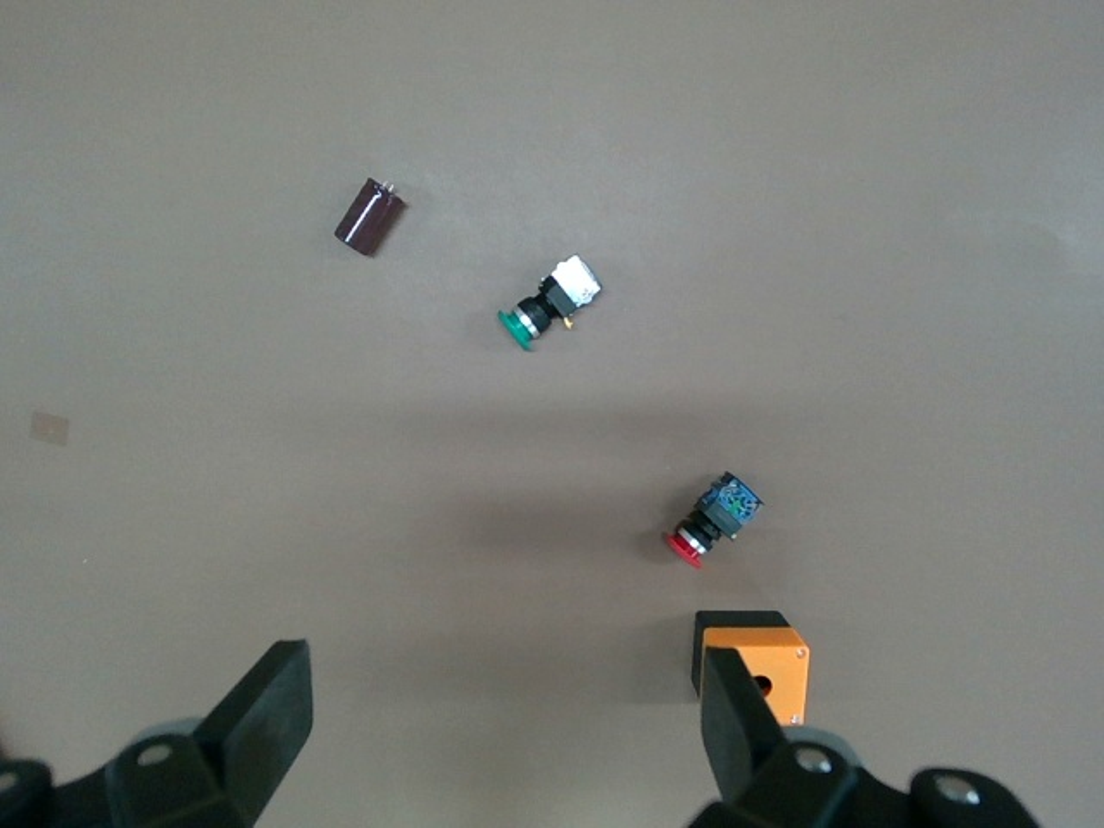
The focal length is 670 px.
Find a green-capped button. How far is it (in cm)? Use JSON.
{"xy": [549, 302], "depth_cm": 50.8}
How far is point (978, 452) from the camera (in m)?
0.558
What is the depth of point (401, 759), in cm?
60.0
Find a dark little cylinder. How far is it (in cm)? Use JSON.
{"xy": [371, 216], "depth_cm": 49.5}
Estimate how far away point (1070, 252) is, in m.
0.531
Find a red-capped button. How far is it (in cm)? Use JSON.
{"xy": [711, 521], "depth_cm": 54.4}
